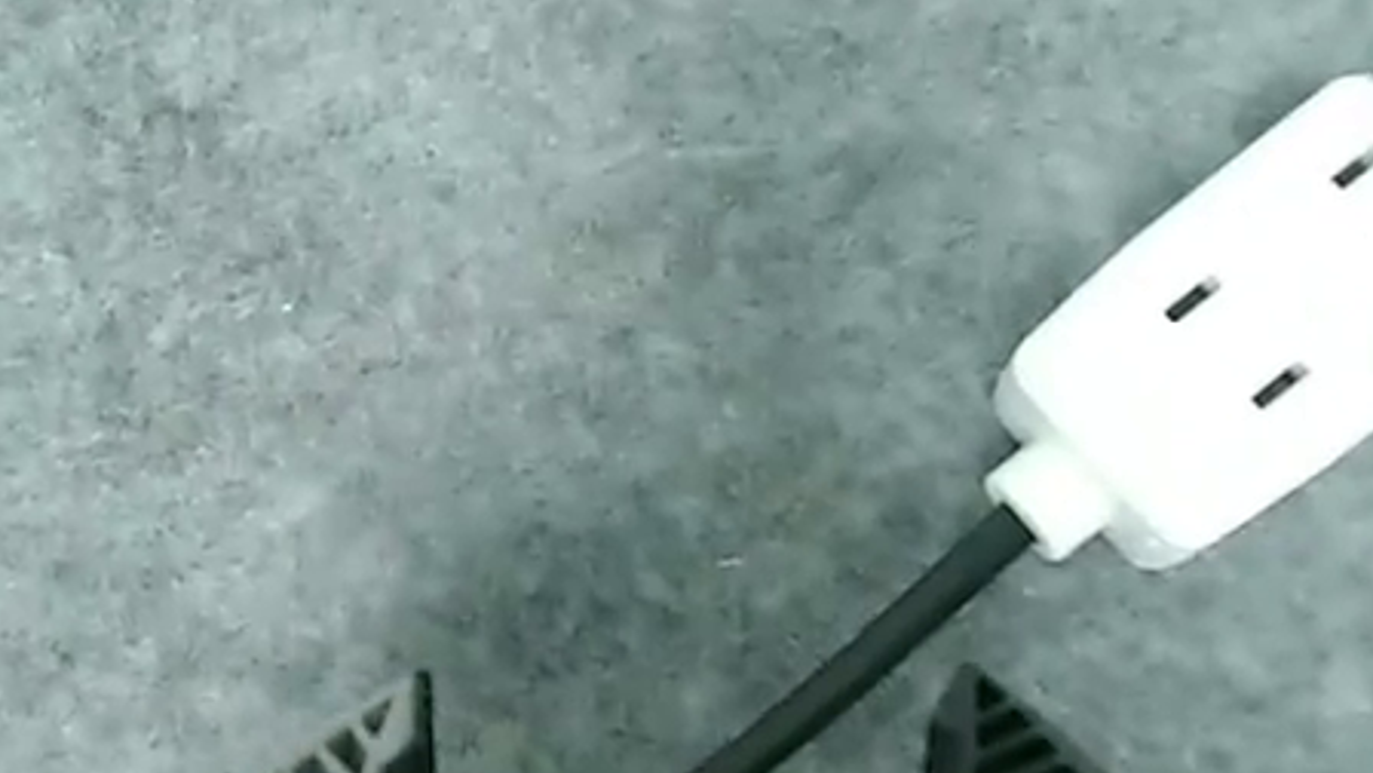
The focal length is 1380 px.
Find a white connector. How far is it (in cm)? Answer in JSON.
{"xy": [1322, 283], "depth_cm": 14.1}
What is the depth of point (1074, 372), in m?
0.14
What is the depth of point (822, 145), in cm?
17.6
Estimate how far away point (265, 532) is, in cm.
17.4
